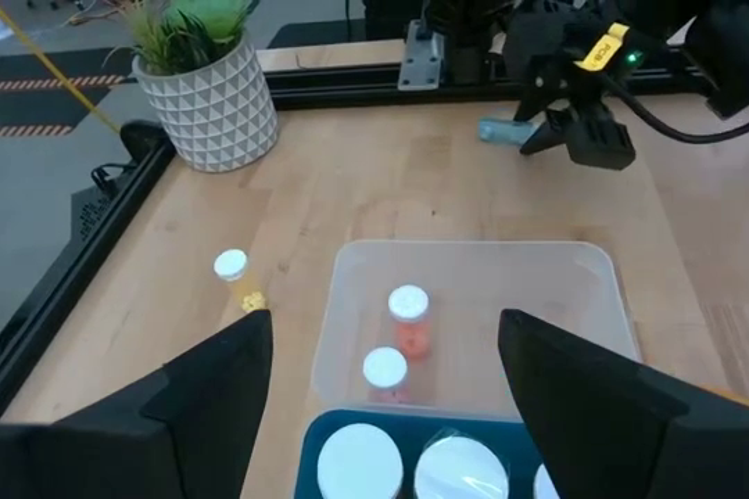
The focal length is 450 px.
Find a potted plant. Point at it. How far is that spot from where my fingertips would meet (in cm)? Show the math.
Where the fingertips would meet: at (389, 332), depth ≈ 11.0 cm
Potted plant: at (197, 68), depth ≈ 44.8 cm
Ahead = object depth − fingertip depth = 44.8 − 11.0 = 33.8 cm
Right of the fingertips ≈ -16.0 cm
Down from the fingertips ≈ -20.5 cm
Total distance = √(ahead² + right² + down²) = √(33.8² + (-16.0)² + (-20.5)²) = 42.6 cm
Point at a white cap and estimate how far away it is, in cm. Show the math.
Pixel: (361, 462)
Opposite edges: (318, 461), (401, 461)
Size in pixels = 401 − 318 = 83 px
Physical size ≈ 4.4 cm
Distance = focal length × physical size / size in pixels = 450 × 4.4 / 83 = 23.9 cm
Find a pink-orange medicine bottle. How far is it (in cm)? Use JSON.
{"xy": [409, 300], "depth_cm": 29.8}
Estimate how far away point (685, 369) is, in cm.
30.1
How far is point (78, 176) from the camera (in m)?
2.142
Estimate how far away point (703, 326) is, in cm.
31.8
